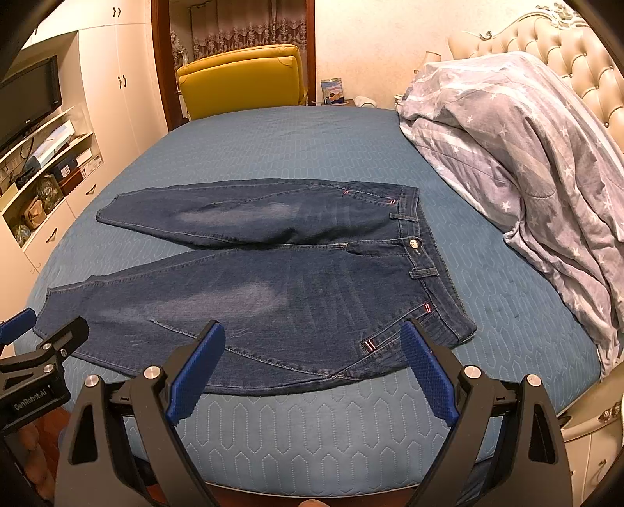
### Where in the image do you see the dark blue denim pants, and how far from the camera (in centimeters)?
x=253, y=280, 35.1 cm

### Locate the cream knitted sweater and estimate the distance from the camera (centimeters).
I can't answer that: there isn't a cream knitted sweater in the photo.

